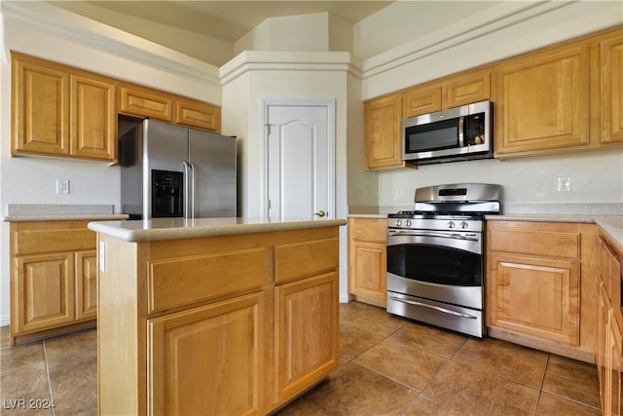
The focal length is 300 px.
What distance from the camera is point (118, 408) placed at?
40.9 inches

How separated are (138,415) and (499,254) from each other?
7.42 ft

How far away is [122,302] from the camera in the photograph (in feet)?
3.27

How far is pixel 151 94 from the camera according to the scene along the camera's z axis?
9.75 ft

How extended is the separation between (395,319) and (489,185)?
1442 millimetres

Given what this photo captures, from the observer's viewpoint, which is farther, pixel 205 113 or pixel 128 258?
pixel 205 113

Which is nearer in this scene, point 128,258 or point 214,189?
point 128,258

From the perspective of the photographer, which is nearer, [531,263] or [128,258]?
[128,258]

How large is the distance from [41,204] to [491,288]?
3.71 m

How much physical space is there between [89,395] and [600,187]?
3540 millimetres

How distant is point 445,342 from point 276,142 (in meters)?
2.31

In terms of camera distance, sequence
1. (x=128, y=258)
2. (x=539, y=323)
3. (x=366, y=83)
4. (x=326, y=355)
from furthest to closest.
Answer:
(x=366, y=83) → (x=539, y=323) → (x=326, y=355) → (x=128, y=258)

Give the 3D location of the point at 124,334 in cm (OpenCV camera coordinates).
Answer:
(-61, 41, 99)

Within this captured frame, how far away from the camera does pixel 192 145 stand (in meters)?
2.86

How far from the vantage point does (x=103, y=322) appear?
45.0 inches

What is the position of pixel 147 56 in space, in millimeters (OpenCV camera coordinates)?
(-1575, -1449, 2906)

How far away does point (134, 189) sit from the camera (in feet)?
9.04

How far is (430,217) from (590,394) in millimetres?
1342

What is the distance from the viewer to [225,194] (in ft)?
10.0

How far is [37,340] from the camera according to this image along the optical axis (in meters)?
2.19

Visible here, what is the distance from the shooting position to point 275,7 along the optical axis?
11.1 feet

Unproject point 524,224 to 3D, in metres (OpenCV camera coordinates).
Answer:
(1.43, 0.11, 2.04)

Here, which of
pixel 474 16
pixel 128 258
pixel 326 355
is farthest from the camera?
pixel 474 16
